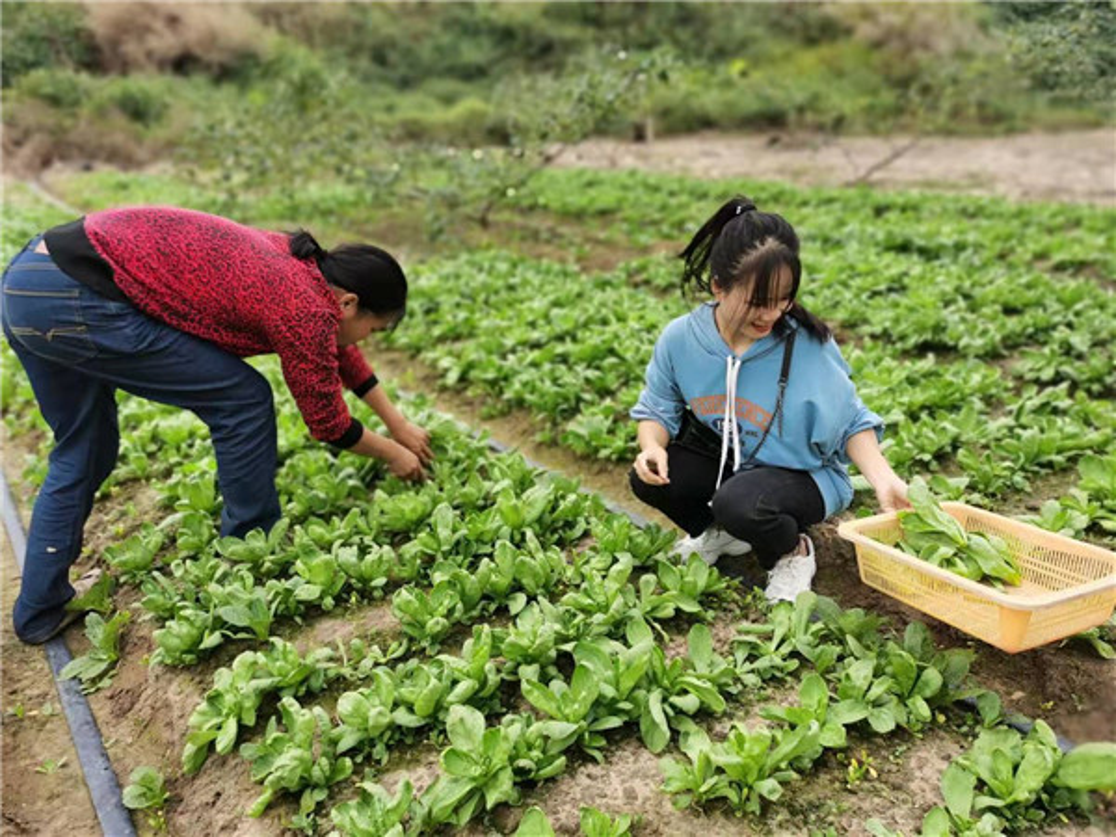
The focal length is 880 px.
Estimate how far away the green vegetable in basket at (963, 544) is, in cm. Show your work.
Opposite edges: (907, 496), (1020, 581)
Actual size ≈ 40.4 cm
Size in pixels = √((1020 - 907)² + (581 - 496)²) = 141 px
Distance = focal length × actual size / size in pixels = 880 × 40.4 / 141 = 252.1 cm
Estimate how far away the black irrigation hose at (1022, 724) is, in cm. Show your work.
Opposite edges: (961, 699), (1074, 746)
Actual size ≈ 33.2 cm
Size in pixels = √((1074 - 961)² + (746 - 699)²) = 122 px
Distance = focal length × actual size / size in pixels = 880 × 33.2 / 122 = 239.5 cm
